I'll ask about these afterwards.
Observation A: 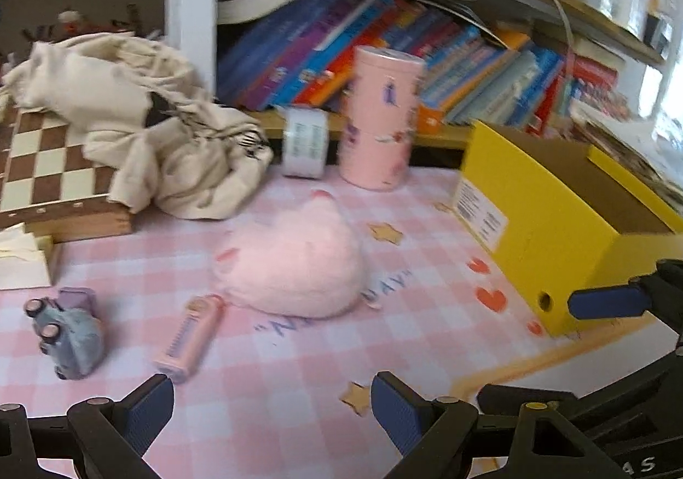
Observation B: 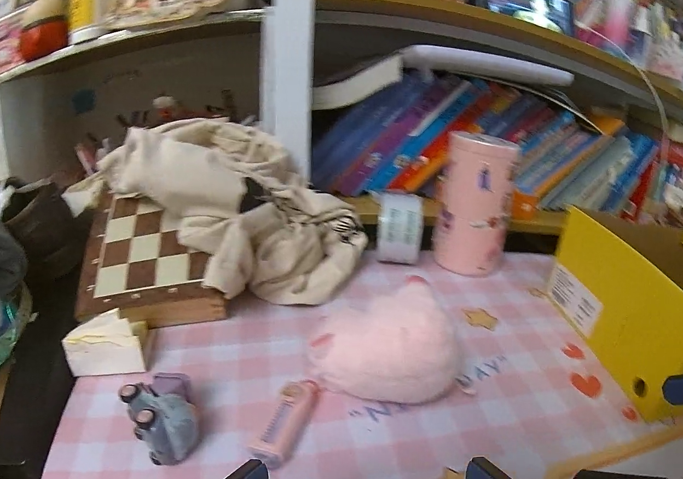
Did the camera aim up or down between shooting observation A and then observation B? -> up
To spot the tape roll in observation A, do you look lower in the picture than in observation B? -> no
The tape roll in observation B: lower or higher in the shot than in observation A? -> lower
